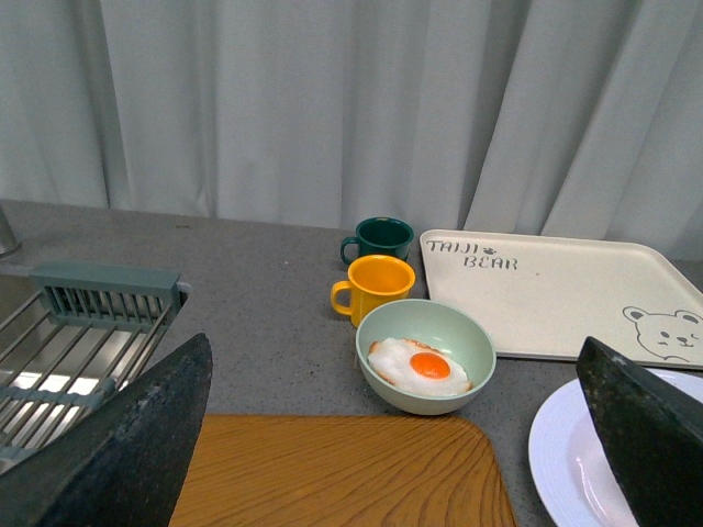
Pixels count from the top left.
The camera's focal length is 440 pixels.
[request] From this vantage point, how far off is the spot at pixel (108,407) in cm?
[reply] 7.2 centimeters
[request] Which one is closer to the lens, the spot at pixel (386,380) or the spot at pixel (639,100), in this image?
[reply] The spot at pixel (386,380)
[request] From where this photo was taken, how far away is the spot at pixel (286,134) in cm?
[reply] 63.7 centimeters
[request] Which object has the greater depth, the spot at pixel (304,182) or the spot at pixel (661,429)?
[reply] The spot at pixel (304,182)
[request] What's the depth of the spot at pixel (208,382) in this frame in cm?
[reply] 9.8 centimeters
